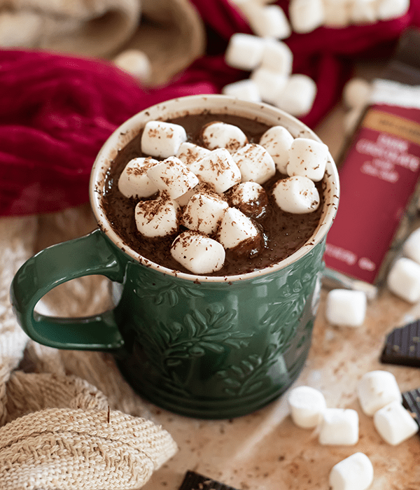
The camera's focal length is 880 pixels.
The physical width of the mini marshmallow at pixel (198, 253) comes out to 0.013 m.
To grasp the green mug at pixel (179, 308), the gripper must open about 0.119 m.
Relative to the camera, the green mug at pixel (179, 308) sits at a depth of 0.314 m.
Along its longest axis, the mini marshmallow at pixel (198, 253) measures 0.019 m.
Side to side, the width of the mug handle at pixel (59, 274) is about 0.038 m.
